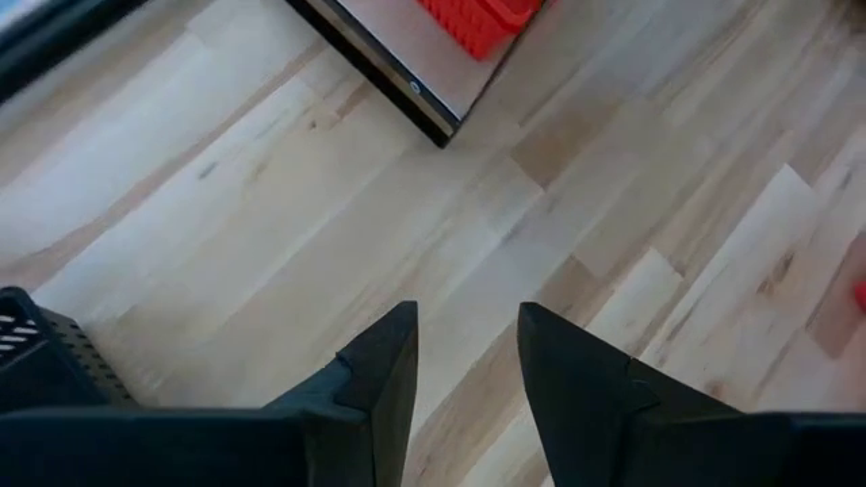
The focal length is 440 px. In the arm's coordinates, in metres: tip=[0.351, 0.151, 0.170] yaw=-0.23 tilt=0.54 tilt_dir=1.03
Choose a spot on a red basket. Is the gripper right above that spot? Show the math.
Red basket: at (479, 20)
Going straight down, the gripper lands at: (402, 322)
Error right in the picture ≈ 0.034 m
Error up in the picture ≈ 0.164 m
Picture right, in the arm's axes = (cos(yaw), sin(yaw)) = (cos(-0.23), sin(-0.23)) = (0.974, -0.228)
Picture up, in the arm's axes = (-sin(yaw), cos(yaw)) = (0.228, 0.974)
Move = error right · picture right + error up · picture up = 0.034 · (0.974, -0.228) + 0.164 · (0.228, 0.974) = (0.071, 0.152) m
Target = tip + move = (0.351, 0.151) + (0.071, 0.152) = (0.422, 0.303) m
Length of the move = √(0.071² + 0.152²) = 0.168 m
Lined up (within 0.02 m)? 0.168 ≥ 0.02, so no
